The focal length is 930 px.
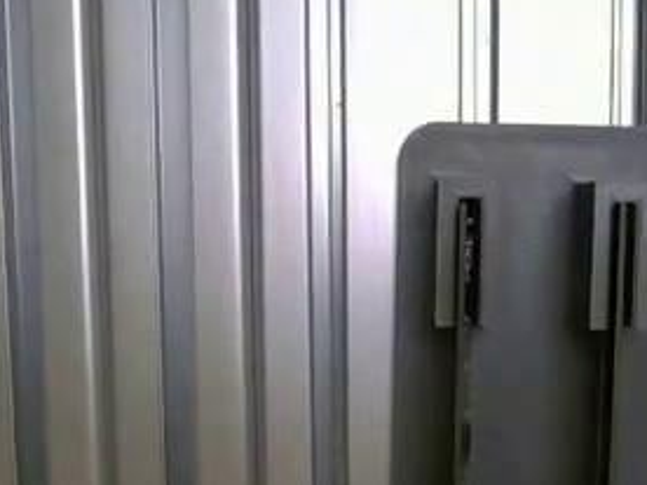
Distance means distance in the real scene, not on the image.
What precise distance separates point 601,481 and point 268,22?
0.481 feet

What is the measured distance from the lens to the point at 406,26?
24.4 cm

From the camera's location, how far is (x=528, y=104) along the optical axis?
0.790 ft

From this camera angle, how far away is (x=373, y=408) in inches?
9.51

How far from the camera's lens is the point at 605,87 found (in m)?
0.24

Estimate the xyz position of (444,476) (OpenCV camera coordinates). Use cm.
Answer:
(3.2, 6.2, 23.7)

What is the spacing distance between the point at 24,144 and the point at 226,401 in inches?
3.37

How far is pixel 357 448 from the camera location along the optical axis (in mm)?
242

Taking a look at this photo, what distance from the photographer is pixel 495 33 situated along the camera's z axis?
0.24m

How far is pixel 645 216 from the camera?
20.6cm

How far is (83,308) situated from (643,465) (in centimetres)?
15.3

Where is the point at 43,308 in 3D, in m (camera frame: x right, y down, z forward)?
(-0.073, 0.018, 0.252)

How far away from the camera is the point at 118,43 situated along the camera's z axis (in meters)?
0.25

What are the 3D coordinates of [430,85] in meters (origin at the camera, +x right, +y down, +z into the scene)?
(0.028, -0.041, 0.243)

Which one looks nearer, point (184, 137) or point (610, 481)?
point (610, 481)

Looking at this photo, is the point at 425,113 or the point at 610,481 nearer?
the point at 610,481

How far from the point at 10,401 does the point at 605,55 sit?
0.597 ft

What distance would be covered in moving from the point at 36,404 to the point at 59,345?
1.8 centimetres

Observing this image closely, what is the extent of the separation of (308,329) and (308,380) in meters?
0.01

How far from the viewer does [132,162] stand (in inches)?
9.85

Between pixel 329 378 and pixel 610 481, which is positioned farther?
pixel 329 378
